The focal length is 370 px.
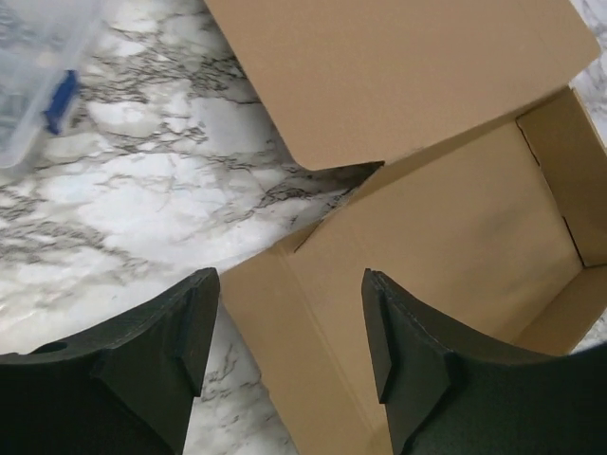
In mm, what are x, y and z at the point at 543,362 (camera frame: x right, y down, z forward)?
(26, 15, 41)

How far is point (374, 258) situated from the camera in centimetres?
28.5

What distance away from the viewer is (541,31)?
35.2cm

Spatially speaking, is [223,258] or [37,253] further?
[223,258]

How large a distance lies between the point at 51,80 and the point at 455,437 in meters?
0.21

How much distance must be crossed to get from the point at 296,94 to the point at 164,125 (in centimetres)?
8.6

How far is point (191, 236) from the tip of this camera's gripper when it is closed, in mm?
103

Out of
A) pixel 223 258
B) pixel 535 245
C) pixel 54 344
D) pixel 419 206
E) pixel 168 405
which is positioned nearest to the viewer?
pixel 54 344

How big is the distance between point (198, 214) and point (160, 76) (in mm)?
94

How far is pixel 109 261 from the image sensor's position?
0.21m

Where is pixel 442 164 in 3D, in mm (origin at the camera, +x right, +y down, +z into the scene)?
(124, -62, 338)

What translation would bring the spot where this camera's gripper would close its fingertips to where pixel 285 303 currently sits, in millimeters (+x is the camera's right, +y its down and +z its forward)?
(-8, 28, 97)

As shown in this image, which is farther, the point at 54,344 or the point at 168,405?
the point at 168,405

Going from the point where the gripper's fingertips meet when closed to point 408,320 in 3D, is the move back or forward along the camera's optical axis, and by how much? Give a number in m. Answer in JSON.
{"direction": "back", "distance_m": 0.057}

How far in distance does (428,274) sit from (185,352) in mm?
239

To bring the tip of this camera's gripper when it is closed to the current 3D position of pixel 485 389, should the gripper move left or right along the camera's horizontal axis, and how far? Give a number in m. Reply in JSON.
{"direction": "right", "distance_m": 0.031}

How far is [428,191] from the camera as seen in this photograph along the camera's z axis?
324 mm

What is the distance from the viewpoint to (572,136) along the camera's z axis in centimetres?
37.3

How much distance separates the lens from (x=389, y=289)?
0.12m

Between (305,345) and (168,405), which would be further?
(305,345)

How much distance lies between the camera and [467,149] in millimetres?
357

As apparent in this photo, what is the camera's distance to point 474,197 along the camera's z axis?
13.76 inches

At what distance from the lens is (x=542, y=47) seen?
0.34 meters

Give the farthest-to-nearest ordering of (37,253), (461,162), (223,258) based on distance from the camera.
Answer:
(461,162)
(223,258)
(37,253)

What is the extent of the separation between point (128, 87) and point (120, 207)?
7.6 cm

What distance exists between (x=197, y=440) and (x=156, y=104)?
0.20m

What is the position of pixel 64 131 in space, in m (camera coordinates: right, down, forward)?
(-0.137, -0.057, 0.208)
